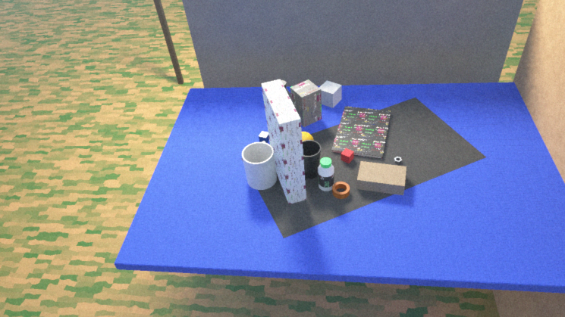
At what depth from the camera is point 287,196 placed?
1.19 metres

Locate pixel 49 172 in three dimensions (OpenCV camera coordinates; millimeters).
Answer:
(-1334, 78, 2434)

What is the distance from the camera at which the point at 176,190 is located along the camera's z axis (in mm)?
1279

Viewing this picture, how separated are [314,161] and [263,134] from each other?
0.817 ft

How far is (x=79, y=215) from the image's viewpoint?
2.18 metres

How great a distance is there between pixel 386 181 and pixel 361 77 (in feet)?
2.30

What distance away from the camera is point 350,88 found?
5.166ft

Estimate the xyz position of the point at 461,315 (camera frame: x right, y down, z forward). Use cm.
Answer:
(67.3, 59.3, 165.3)

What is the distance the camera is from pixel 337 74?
5.790 feet

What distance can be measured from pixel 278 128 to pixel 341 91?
1.790 feet

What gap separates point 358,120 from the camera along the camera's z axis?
142.0 cm

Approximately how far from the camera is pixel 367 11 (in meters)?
1.57

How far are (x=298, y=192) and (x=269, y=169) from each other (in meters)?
0.11

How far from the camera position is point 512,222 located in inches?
43.40

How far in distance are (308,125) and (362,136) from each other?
187 millimetres

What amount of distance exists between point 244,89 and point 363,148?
54.6 centimetres

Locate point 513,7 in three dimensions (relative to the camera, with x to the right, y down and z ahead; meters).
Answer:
(0.794, -0.520, 1.512)

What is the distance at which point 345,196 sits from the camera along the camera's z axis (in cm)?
119.8
